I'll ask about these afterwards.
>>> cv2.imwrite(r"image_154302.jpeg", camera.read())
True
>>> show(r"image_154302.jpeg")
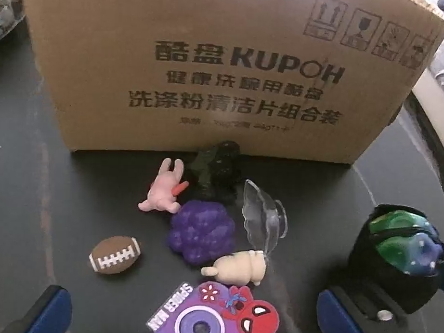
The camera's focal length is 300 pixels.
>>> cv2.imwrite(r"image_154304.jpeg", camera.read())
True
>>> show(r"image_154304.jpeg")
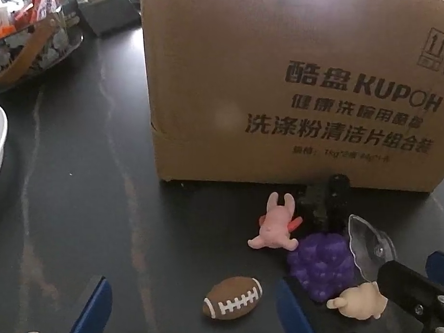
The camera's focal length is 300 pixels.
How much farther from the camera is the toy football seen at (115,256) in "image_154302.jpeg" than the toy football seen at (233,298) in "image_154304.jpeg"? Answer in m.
0.02

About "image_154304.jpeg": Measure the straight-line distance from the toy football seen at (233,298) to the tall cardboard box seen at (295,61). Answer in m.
0.12

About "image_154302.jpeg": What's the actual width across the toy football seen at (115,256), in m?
0.02

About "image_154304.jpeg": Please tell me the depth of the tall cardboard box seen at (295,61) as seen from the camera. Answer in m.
0.12

